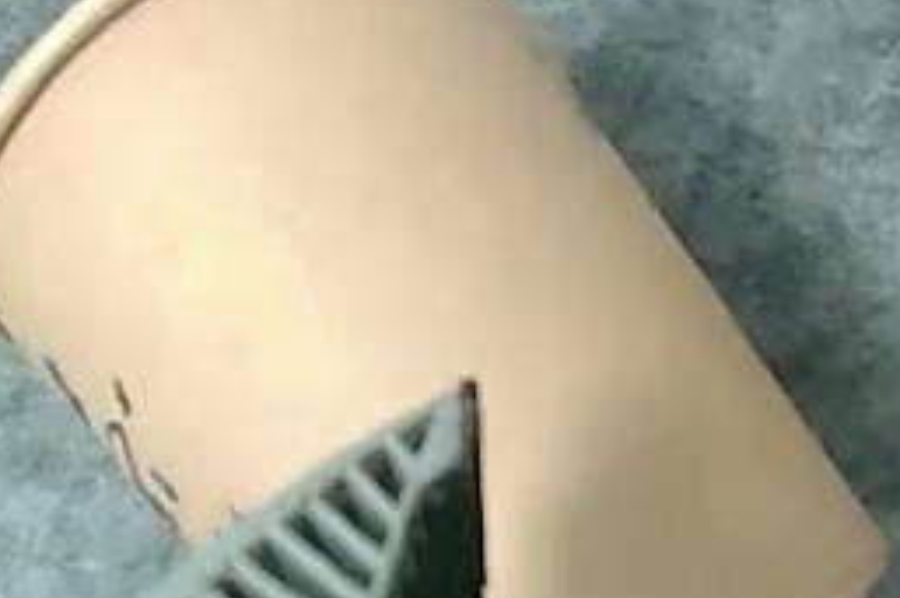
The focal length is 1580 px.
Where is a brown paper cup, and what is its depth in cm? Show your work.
Position in the image: (292, 183)
Endpoints: (213, 530), (625, 172)
Size in the image = √((625 − 213)² + (530 − 172)²) = 546 px
True size ≈ 5.6 cm
Depth = focal length × true size ÷ size in the image = 1580 × 5.6 ÷ 546 = 16.2 cm
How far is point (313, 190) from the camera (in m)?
0.157
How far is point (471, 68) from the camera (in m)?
0.169
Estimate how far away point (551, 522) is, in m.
0.148
